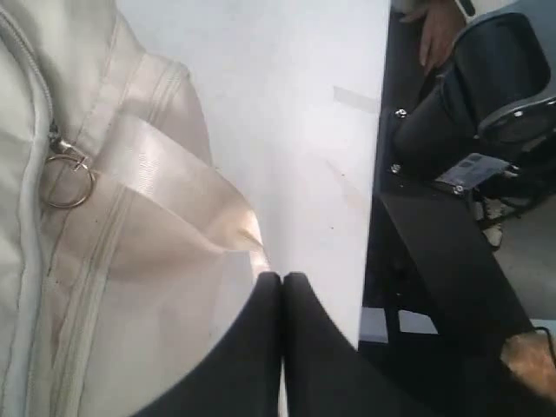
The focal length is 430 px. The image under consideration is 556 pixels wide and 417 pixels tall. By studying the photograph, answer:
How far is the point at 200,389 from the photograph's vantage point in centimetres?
6.5

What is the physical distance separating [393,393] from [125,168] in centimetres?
19.8

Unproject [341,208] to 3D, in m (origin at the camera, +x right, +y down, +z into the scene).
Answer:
(0.057, 0.017, 0.367)

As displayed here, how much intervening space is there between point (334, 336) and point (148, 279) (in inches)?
7.96

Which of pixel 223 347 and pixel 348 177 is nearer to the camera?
pixel 223 347

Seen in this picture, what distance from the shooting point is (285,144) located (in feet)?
1.273

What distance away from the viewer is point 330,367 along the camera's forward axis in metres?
0.072

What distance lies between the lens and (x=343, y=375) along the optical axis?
7.0 cm

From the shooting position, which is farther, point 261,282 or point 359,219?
point 359,219

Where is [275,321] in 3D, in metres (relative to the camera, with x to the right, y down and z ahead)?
(0.000, 0.028, 0.089)

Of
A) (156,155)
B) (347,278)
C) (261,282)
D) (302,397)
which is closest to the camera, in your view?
(302,397)

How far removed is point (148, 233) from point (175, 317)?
5.4cm

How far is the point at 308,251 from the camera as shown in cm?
34.2

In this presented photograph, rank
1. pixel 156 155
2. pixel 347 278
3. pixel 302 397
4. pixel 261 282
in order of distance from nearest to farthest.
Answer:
pixel 302 397 < pixel 261 282 < pixel 156 155 < pixel 347 278

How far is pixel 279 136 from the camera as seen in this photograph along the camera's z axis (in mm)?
391

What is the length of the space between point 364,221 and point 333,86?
5.82 inches

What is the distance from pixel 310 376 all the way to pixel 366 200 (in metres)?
0.315

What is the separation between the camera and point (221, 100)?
0.398 metres

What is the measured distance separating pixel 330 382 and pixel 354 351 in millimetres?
13

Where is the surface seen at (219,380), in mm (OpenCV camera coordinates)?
(-9, 30, 68)

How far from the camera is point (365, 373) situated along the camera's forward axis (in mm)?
71

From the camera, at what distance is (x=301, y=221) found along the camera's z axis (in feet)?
1.161

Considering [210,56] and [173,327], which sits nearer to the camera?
[173,327]
